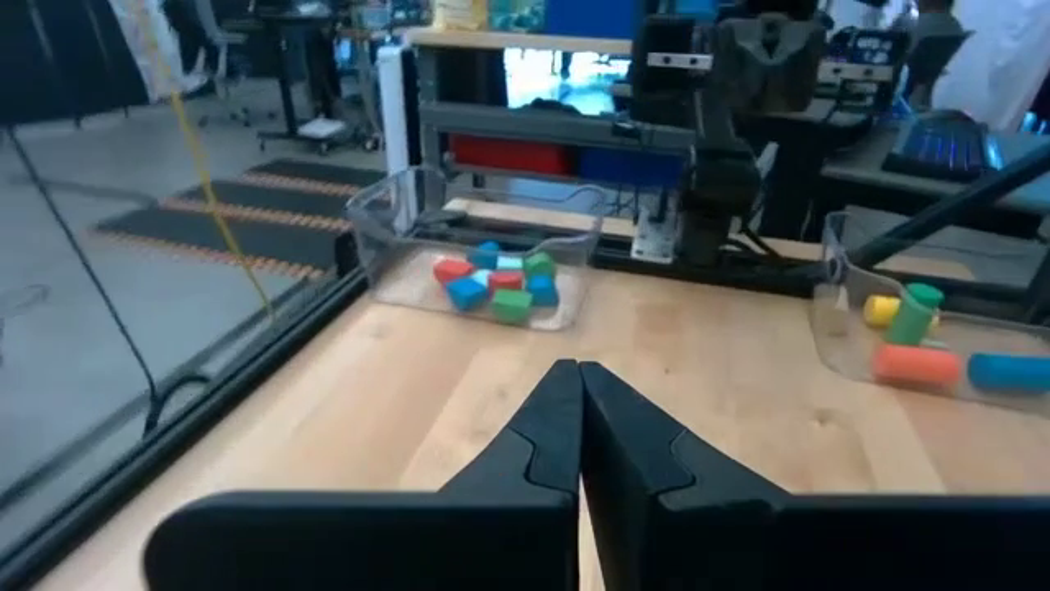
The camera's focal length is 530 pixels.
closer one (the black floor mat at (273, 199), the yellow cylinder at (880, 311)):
the yellow cylinder
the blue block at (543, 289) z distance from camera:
535 millimeters
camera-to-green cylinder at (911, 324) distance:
482 millimeters
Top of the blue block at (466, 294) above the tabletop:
37 millimeters
